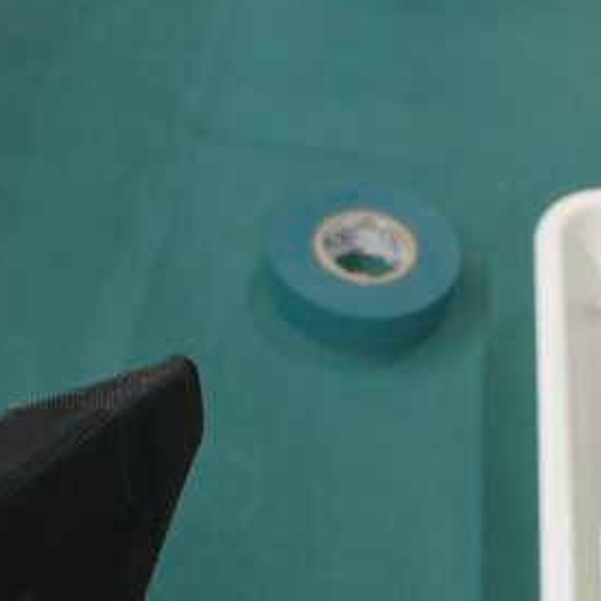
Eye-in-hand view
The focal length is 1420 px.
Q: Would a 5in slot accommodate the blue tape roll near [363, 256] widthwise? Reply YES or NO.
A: YES
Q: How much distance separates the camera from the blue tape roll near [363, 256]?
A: roughly 0.524m
